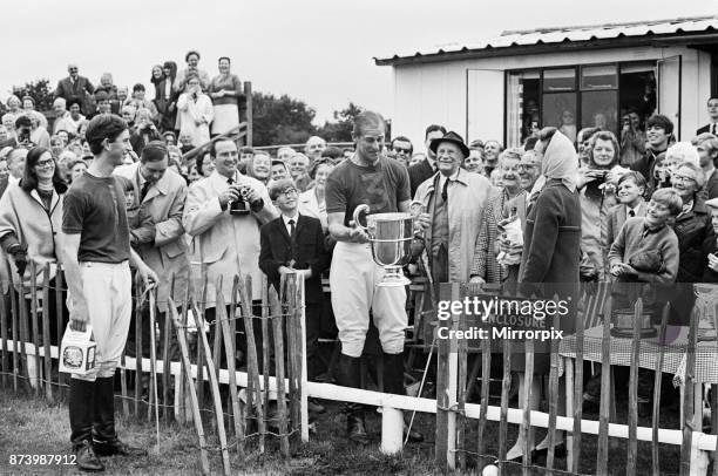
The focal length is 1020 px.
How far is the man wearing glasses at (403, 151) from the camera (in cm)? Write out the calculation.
Edges: (405, 136), (405, 166)
True size ≈ 37.7 cm
Apparent size = 166 − 136 = 30 px
Depth = focal length × true size / apparent size = 1020 × 37.7 / 30 = 1281.8 cm
